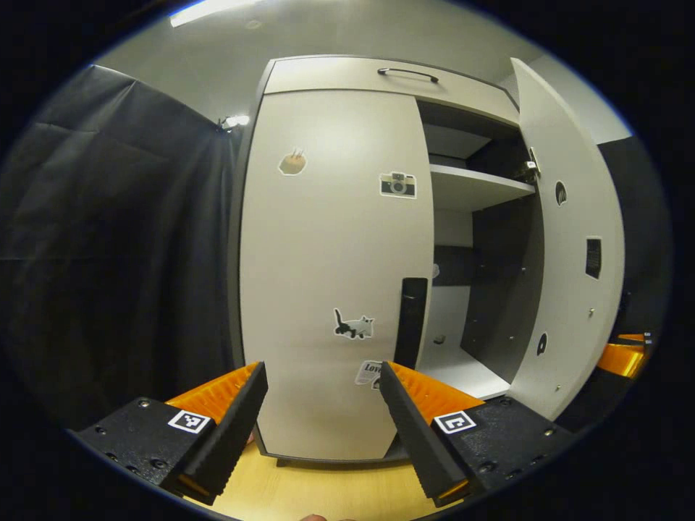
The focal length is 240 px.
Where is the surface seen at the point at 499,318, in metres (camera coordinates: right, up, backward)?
(0.353, -0.147, -0.435)

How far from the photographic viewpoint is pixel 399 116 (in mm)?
276

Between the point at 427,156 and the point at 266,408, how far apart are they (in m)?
0.495

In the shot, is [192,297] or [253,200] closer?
[253,200]

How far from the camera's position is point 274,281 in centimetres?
27.7

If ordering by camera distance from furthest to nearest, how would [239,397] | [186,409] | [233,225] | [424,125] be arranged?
[424,125]
[233,225]
[239,397]
[186,409]

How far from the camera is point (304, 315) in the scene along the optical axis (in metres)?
0.280

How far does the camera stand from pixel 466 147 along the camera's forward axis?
47.3 cm

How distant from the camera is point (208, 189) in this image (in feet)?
2.598

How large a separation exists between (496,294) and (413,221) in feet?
1.160

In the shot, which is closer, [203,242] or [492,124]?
[492,124]

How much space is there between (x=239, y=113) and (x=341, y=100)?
3.179 feet

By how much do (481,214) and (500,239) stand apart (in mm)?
113

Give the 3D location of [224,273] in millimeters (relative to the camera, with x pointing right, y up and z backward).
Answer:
(-524, -64, -884)

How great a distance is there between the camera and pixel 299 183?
27.4 centimetres

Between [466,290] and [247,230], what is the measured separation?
58.1cm

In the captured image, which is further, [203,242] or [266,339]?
[203,242]

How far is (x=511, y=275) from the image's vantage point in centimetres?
40.7

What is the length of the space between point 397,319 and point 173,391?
0.887 m

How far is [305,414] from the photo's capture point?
28.8 centimetres

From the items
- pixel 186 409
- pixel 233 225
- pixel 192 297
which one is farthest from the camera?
pixel 192 297

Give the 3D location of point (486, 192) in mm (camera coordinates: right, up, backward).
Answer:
(276, 152, -379)

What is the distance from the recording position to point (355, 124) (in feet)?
0.901
